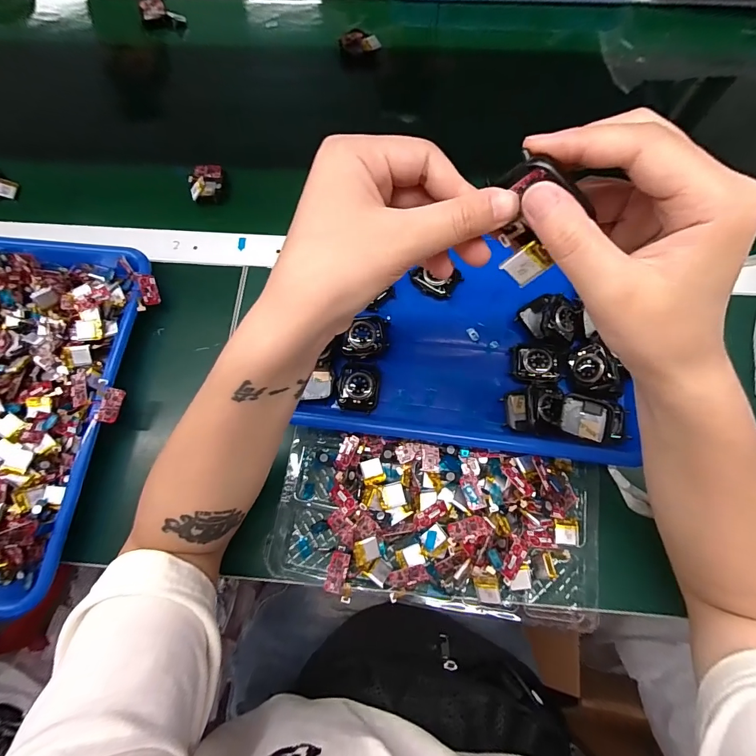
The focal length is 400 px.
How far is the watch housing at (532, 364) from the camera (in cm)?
34.8
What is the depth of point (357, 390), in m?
0.34
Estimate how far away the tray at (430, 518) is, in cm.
32.4
